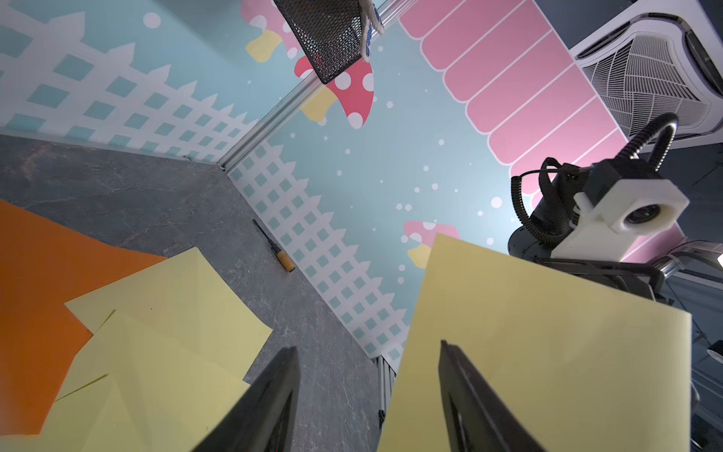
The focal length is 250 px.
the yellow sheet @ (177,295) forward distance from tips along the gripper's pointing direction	8.0 in
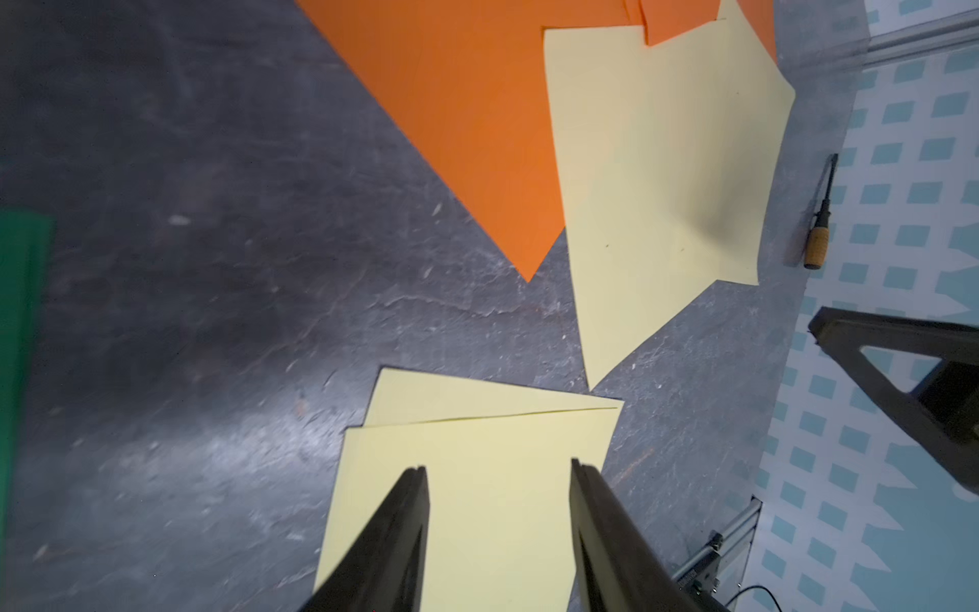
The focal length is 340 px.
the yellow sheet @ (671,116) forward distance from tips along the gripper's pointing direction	7.6 in
